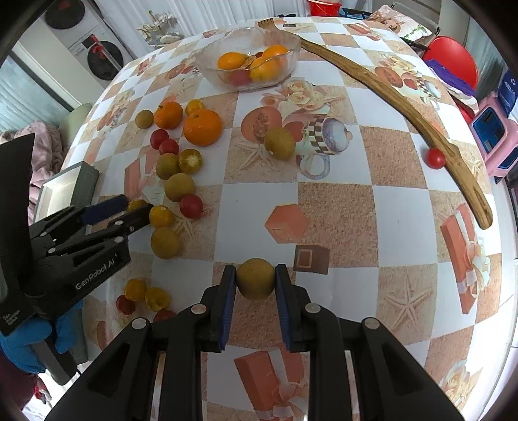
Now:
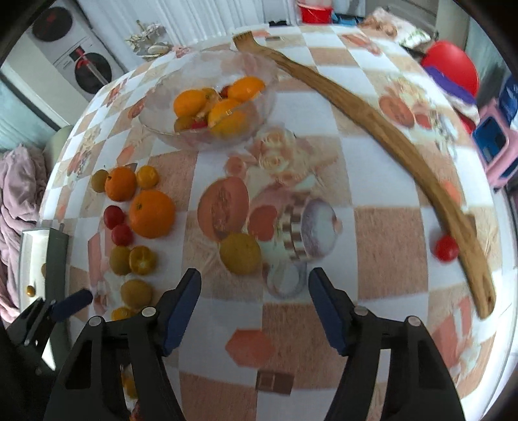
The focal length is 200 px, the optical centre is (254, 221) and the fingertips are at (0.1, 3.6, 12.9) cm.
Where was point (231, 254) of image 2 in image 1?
[274, 137]
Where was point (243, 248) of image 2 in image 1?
[284, 133]
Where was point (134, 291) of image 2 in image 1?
[181, 182]
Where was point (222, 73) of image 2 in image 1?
[254, 45]
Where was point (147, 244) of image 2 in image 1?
[196, 149]
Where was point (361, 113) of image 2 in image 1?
[360, 73]
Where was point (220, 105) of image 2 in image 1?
[258, 60]
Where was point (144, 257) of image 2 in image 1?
[195, 154]
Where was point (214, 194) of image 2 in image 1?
[254, 116]
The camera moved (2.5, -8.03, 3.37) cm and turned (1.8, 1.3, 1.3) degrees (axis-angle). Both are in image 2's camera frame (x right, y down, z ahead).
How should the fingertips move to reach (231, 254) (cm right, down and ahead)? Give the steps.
Same point in image 1: (274, 137)
Lens distortion: small
With the camera's turn undone = (274, 137) rotated by (-1.8, -1.3, -1.3) degrees = (267, 144)
Disparity in y = 144 - 254 = -110 px
Pixels from centre = 144 - 221 = -77 px
Depth = (focal length × move down - pixels from centre × move ahead) / disparity = (200 × (-8.03) - (-77) × 3.37) / (-110) = (-1606 - (-259.49)) / (-110) = -1346.51 / (-110) = 12.2 cm
Right of the camera = (x - centre x) × depth / focal length = (231 - 254) × 12.2 / 200 = -1.4 cm
Down from the camera = (y - centre y) × depth / focal length = (254 - 221) × 12.2 / 200 = 2.0 cm
From the fingertips = (right, down, depth) - fingertips = (-1.4, 2.0, 12.2) - (0.1, 3.6, 12.9) = (-1.5, -1.6, -0.7) cm
Is that point where the fingertips would close? maybe
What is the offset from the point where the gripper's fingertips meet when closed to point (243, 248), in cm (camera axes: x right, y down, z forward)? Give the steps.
Same point in image 1: (284, 133)
Lens distortion: too large to triangulate
Depth ≈ 11.4 cm
Right of the camera = (x - centre x) × depth / focal length = (243 - 254) × 11.4 / 200 = -0.6 cm
Down from the camera = (y - centre y) × depth / focal length = (248 - 221) × 11.4 / 200 = 1.5 cm
From the fingertips = (right, down, depth) - fingertips = (-0.6, 1.5, 11.4) - (0.1, 3.6, 12.9) = (-0.7, -2.1, -1.5) cm
Is that point where the fingertips would close? no
